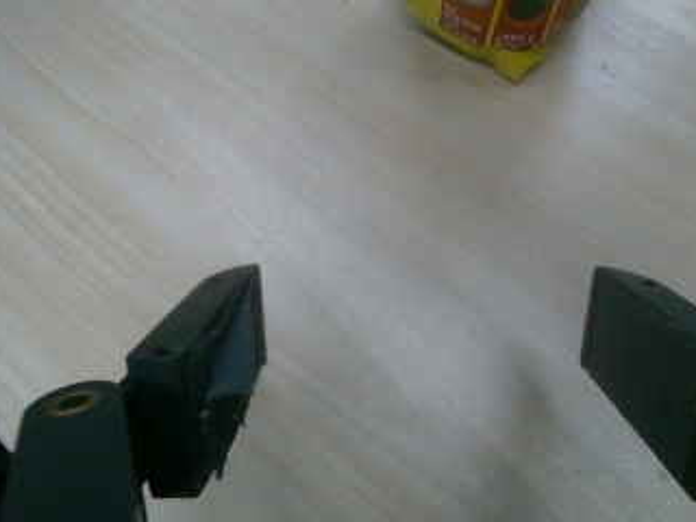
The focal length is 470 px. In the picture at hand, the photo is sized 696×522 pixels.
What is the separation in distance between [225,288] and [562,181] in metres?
0.111

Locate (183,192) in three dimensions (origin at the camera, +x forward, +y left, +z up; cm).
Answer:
(14.4, 4.9, 2.0)

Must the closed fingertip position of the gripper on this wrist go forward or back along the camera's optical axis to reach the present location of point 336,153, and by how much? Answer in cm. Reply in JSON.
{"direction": "forward", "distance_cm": 3.8}

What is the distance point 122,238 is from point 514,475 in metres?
0.121

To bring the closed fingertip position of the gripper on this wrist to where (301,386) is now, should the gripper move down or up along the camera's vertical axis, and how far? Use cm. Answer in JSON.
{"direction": "down", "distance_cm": 2.5}

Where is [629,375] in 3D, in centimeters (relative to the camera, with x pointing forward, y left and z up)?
(7.9, -4.9, -2.0)

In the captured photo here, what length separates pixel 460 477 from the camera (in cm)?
10.9

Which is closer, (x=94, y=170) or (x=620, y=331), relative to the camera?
(x=620, y=331)

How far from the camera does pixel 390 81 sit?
0.162 meters

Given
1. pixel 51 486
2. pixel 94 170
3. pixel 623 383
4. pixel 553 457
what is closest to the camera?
pixel 51 486

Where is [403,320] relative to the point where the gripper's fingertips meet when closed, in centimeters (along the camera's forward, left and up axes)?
(1.4, 0.2, -0.9)

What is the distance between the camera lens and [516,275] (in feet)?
0.429

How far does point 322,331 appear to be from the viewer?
4.92 inches

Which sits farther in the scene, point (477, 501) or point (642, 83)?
point (642, 83)

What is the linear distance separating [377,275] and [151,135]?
8.5 cm

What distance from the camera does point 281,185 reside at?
5.70 inches

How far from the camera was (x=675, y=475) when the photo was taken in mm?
69

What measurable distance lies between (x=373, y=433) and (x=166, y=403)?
6.3cm

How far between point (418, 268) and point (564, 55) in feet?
0.339

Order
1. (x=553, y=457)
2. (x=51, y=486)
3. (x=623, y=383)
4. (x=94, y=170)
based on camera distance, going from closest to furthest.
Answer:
(x=51, y=486) < (x=623, y=383) < (x=553, y=457) < (x=94, y=170)

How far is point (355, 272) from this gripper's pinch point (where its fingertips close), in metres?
0.025

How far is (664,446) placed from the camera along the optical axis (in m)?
0.071

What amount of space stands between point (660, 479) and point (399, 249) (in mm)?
86

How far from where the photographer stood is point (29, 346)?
125 mm

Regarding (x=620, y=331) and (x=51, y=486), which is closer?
(x=51, y=486)

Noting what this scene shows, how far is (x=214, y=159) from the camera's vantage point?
0.149 m

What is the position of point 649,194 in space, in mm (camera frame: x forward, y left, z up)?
(141, -94, 21)
